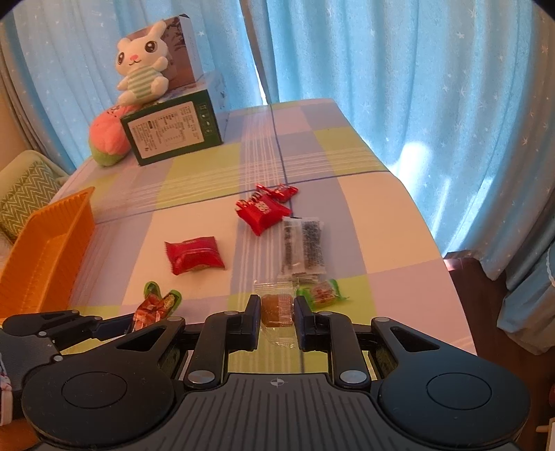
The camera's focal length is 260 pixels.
**Hey, quick question: would the small red candy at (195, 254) be too wide for the gripper if the fingers open to 70mm?
(a) Yes
(b) No**
(b) No

**Depth from the camera, the green box at (187, 119) as reference: is the small red candy closer or farther?
(a) farther
(b) closer**
(b) closer

**Which way should someone move the green box at (187, 119) so it appears centred left-to-right in the photo, with the camera unchanged?
(a) right
(b) left**
(a) right

**To get the plush rabbit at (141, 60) to the horizontal middle of the wrist-camera image, which way does it need to be moved sideways?
(a) left
(b) right**
(b) right

**Which vertical direction in the frame gets the green box at (187, 119) over to the small red candy?
(a) up
(b) down**
(b) down

